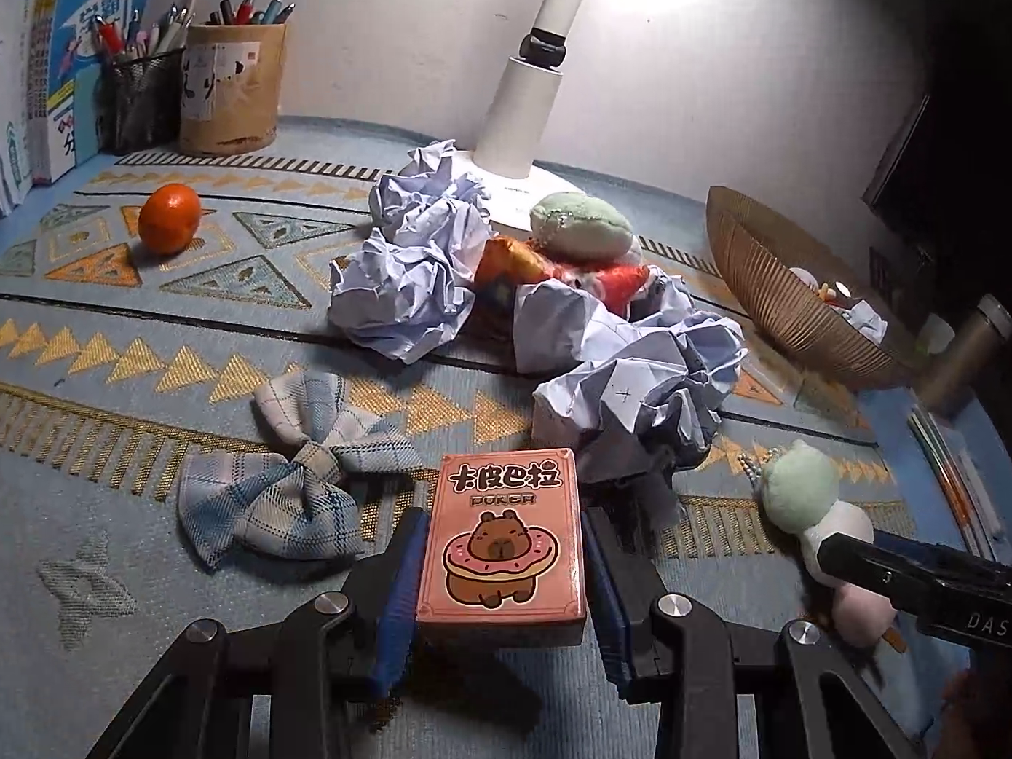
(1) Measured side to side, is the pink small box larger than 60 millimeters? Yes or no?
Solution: No.
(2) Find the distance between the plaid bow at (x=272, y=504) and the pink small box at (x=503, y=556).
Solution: Roughly 70 millimeters in a straight line.
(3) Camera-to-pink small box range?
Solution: Roughly 96 millimeters from the viewpoint.
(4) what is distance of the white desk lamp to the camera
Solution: The white desk lamp sits about 292 millimeters away.
